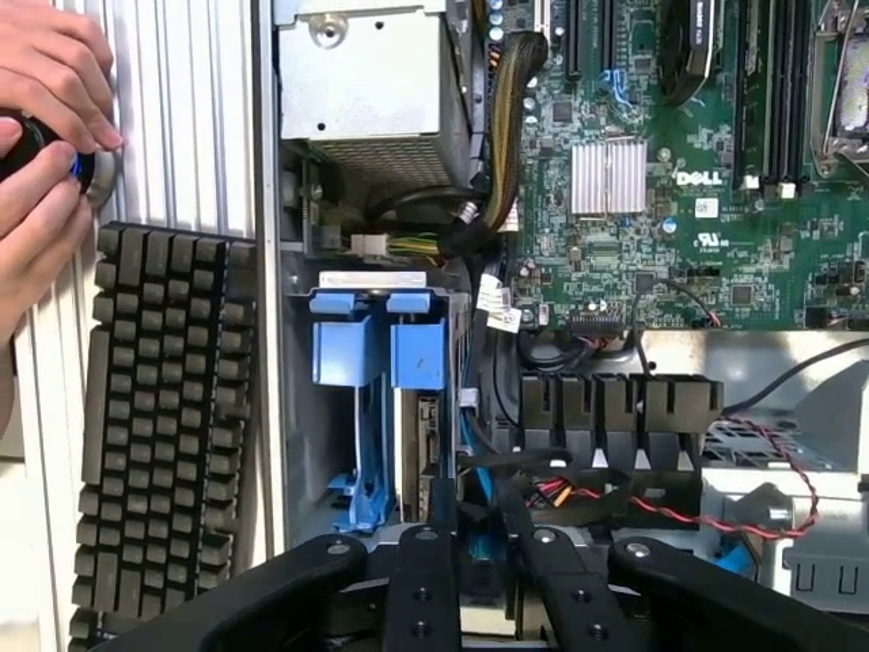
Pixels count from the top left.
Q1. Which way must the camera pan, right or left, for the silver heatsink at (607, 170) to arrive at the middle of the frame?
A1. right

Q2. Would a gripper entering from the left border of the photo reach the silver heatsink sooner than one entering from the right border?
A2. no

